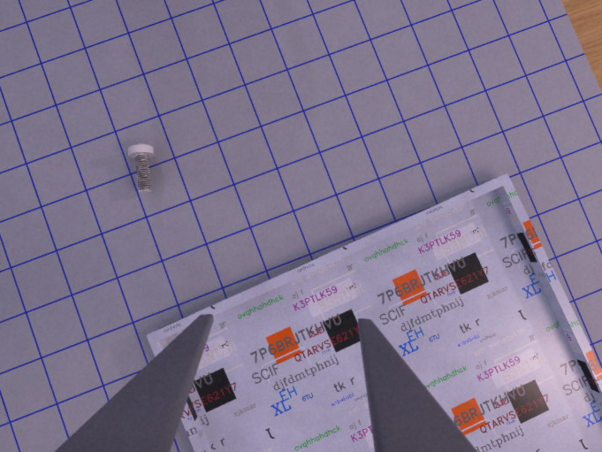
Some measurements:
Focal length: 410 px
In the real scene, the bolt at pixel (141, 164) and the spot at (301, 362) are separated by 6 inches, point to point.
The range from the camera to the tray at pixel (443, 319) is 10 inches.
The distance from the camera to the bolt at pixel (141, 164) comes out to 10 inches.
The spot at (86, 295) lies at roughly 10 inches from the camera.
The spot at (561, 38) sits 11 inches from the camera.
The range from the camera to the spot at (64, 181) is 10 inches.
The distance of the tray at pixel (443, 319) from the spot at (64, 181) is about 10 inches.
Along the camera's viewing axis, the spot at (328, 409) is 10 inches out.
